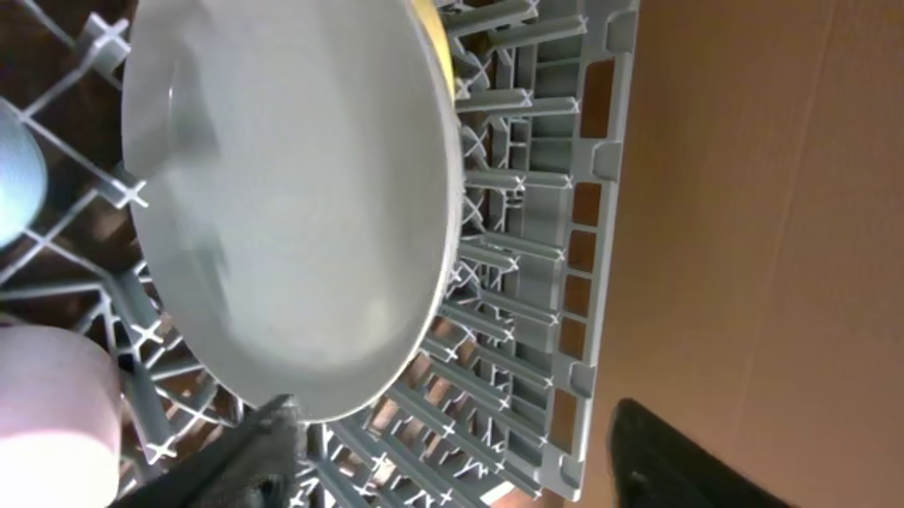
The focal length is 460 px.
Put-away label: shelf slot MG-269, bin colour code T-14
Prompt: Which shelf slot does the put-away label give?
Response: MG-269

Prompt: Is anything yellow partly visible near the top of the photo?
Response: Yes, a yellow edge.

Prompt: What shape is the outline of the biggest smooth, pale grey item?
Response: It has a rounded outline that looks like an oval from this angle.

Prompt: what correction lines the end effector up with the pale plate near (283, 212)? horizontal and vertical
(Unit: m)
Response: Relative to where the gripper currently aims, the pale plate near (283, 212) lies 0.069 m left and 0.008 m up.

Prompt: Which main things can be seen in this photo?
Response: A grey plate, a grey rack with prongs, a pink rounded item, a light blue item, a brown surface and dark gripper fingers

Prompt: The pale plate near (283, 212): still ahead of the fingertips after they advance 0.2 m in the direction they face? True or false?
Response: False.

